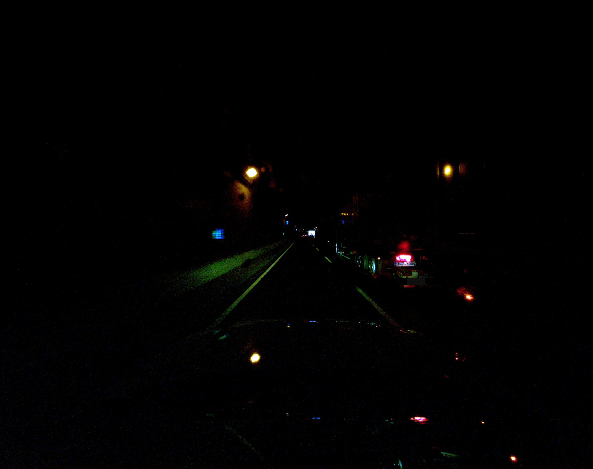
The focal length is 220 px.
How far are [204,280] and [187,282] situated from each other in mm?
875

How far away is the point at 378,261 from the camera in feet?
21.8

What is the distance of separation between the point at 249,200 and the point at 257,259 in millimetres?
3269

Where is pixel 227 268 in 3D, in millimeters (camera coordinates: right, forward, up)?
(-2627, 7971, -1270)

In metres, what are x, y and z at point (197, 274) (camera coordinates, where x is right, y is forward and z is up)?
(-2.64, 5.66, -1.03)

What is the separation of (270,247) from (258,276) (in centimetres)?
1044

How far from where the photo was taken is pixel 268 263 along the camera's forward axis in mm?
12017

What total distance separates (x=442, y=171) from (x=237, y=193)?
753 cm

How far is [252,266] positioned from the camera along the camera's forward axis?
9633mm

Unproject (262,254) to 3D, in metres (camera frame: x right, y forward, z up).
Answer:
(-2.56, 15.08, -1.40)

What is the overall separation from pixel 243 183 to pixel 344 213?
5.04 m

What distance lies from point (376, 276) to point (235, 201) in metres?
5.97

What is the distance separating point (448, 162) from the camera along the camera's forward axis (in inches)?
127

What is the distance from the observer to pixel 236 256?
9.10 metres

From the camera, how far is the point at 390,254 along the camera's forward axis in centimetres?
577

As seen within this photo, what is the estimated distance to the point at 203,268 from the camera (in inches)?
238

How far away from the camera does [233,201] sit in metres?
8.66

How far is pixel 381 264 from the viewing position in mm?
6507
